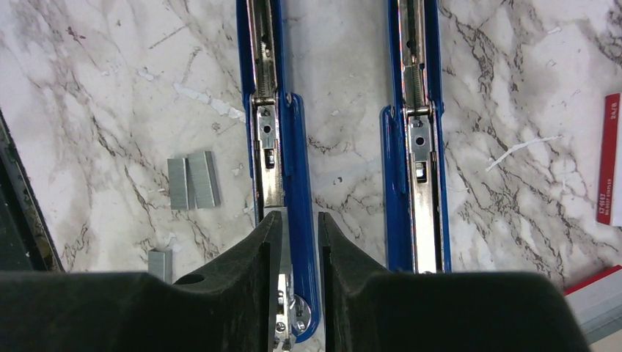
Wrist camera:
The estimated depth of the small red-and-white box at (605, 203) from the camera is 16.7 cm.
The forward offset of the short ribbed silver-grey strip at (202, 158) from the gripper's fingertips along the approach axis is 5.4 cm.
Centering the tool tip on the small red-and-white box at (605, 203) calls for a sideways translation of 16.0 cm right.
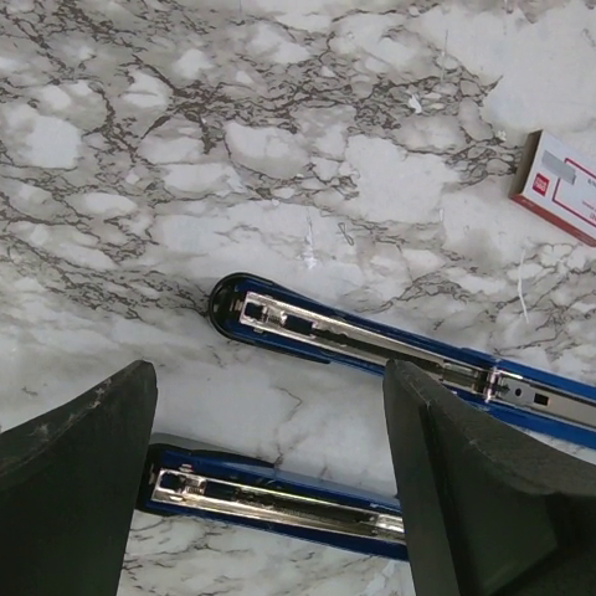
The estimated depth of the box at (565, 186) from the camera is 29.4 cm.
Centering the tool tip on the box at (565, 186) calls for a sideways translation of 15.5 cm right.
